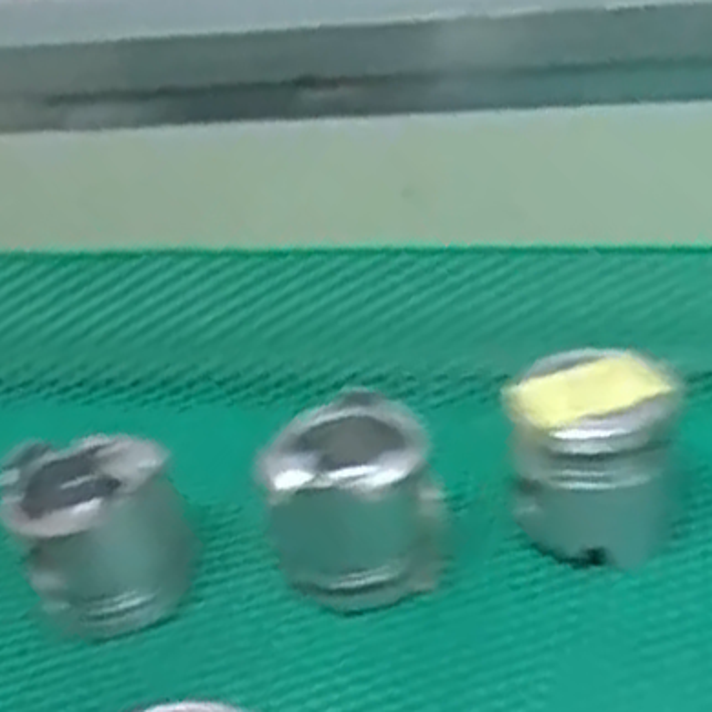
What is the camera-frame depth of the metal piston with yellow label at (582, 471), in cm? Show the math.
Edge pixels: (592, 348), (592, 565)
True span across the view ≈ 12.4 cm
Span in pixels = 565 − 348 = 217 px
Focal length ≈ 1350 px
Depth = focal length × true span / span in pixels = 1350 × 12.4 / 217 = 77.1 cm
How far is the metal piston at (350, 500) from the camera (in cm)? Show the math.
Edge pixels: (350, 389), (350, 612)
True span across the view ≈ 12.9 cm
Span in pixels = 612 − 389 = 223 px
Depth = focal length × true span / span in pixels = 1350 × 12.9 / 223 = 78.1 cm
